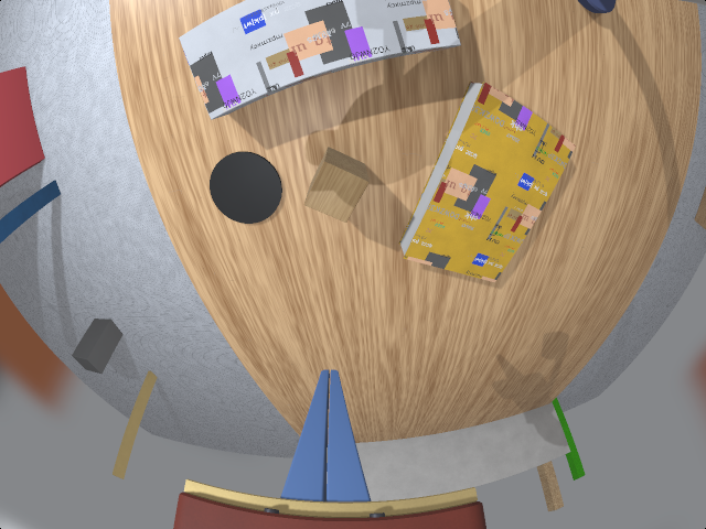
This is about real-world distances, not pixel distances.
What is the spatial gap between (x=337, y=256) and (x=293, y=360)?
278mm

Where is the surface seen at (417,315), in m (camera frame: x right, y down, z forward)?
(0.111, 0.088, 0.455)

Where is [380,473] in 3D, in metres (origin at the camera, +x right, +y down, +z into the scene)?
(0.099, 0.766, 0.797)

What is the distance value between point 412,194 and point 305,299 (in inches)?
8.94

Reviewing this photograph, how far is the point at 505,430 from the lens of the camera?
84.2 cm

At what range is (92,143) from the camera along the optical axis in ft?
2.60

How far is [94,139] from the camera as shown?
0.78 m

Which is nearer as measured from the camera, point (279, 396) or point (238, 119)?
point (238, 119)

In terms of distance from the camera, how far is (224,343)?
5.381 feet

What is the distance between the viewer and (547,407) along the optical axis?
86.7 cm

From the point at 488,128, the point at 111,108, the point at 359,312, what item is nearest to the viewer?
the point at 488,128

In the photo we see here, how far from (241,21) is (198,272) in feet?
1.16

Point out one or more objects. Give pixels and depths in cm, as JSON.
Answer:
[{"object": "book", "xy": [485, 185], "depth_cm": 27.9}, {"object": "coaster", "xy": [245, 187], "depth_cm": 30.5}, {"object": "block", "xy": [337, 185], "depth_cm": 24.9}, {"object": "box", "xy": [306, 43], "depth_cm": 18.2}]

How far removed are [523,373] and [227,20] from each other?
934 mm

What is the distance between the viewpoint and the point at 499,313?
1.526 ft

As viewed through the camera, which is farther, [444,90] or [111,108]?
[111,108]

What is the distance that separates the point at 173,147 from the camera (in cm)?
26.7

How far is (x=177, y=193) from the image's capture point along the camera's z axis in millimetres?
305
